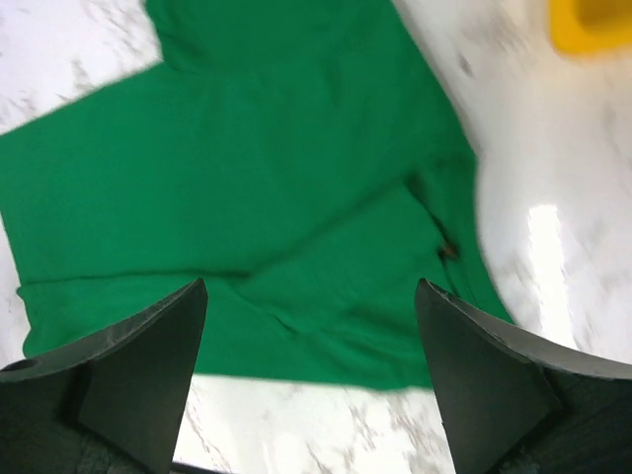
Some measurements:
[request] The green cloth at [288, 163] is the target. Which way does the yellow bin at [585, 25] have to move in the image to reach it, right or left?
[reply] Left.
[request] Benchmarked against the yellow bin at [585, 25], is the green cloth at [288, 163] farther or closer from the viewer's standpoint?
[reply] Farther.
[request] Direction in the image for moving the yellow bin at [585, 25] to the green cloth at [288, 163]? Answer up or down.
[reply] Down.
